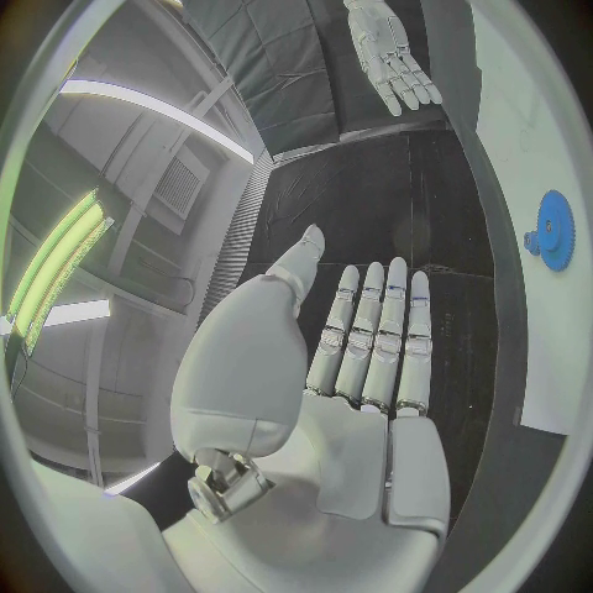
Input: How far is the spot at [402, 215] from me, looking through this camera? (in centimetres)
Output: Approx. 73.9 cm
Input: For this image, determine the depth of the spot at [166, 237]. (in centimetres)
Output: Approx. 141.2 cm
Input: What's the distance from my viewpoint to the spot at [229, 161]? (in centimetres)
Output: Approx. 169.0 cm
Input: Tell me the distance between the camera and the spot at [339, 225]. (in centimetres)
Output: Approx. 89.2 cm
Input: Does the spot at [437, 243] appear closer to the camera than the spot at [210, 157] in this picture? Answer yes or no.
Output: Yes
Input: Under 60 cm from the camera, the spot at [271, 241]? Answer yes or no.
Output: No
